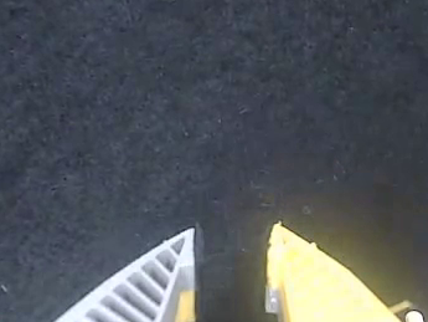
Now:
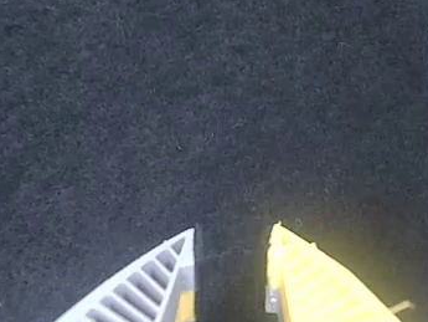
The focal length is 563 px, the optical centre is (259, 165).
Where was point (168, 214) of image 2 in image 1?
[174, 200]
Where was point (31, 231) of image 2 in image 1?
[37, 217]
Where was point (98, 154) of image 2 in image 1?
[104, 140]
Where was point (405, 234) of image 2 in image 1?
[413, 222]
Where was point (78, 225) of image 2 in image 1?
[84, 211]
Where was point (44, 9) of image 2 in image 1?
out of view
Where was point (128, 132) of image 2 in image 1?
[134, 117]
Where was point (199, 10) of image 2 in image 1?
out of view
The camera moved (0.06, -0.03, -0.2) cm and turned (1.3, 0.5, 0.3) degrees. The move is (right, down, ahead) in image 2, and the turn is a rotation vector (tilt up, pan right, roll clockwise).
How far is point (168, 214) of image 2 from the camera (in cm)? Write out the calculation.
In image 1: (174, 200)
Lens distortion: small
Corrected for the turn = (174, 200) rotated by (-1.3, -0.5, -0.3) degrees = (169, 213)
Shift in x = 169 - 168 = 1 px, too small to triangulate
Estimated depth ~ 17.1 cm
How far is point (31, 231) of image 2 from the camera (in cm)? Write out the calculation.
In image 1: (37, 217)
Lens distortion: small
Corrected for the turn = (37, 217) rotated by (-1.3, -0.5, -0.3) degrees = (31, 231)
Shift in x = 31 - 31 = 0 px, too small to triangulate
Estimated depth ~ 15.8 cm
